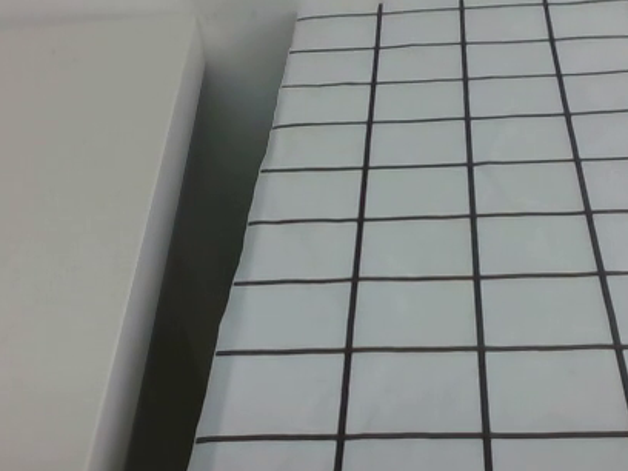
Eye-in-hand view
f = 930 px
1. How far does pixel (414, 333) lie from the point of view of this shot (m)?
0.356
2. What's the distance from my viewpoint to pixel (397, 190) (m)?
0.432
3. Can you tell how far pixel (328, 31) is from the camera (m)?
0.565
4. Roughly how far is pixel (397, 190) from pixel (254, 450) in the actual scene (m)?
0.159
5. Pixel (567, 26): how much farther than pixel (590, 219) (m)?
0.137
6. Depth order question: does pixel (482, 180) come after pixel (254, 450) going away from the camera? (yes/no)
Yes
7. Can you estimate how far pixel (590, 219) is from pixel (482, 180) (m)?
0.055
